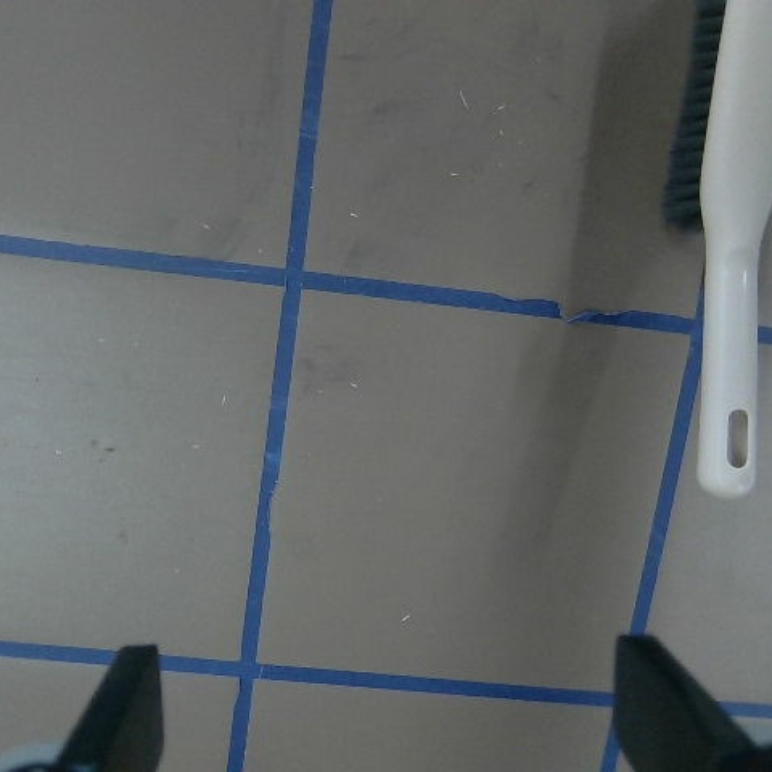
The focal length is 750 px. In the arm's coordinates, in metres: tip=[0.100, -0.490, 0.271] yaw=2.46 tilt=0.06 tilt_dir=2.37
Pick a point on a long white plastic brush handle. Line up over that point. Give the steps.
Long white plastic brush handle: at (764, 31)
Going straight down, the gripper lands at: (325, 437)
Error right in the picture ≈ 0.208 m
Error up in the picture ≈ 0.199 m
Picture right, in the arm's axes = (cos(yaw), sin(yaw)) = (cos(2.46), sin(2.46)) = (-0.777, 0.630)
Picture up, in the arm's axes = (-sin(yaw), cos(yaw)) = (-0.630, -0.777)
Move = error right × picture right + error up × picture up = 0.208 × (-0.777, 0.630) + 0.199 × (-0.630, -0.777) = (-0.287, -0.024) m
New position = tip + move = (0.100, -0.490) + (-0.287, -0.024) = (-0.187, -0.514) m
Distance to move = √((-0.287)² + (-0.024)²) = 0.288 m
Lined up already (within 0.02 m)? 0.288 ≥ 0.02, so no
